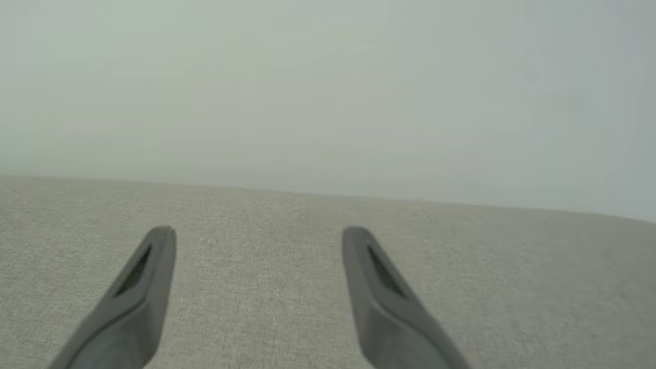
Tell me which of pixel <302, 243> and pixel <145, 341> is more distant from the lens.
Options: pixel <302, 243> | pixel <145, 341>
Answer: pixel <302, 243>
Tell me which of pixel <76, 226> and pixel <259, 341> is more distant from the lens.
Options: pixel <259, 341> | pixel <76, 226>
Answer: pixel <76, 226>
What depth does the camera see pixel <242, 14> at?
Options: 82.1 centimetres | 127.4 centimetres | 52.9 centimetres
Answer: 52.9 centimetres
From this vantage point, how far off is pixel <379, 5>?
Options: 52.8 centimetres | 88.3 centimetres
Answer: 52.8 centimetres
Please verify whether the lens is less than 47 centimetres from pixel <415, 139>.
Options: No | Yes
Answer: No
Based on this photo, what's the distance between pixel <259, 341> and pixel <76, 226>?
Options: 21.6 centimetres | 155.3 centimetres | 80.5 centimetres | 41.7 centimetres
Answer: 21.6 centimetres
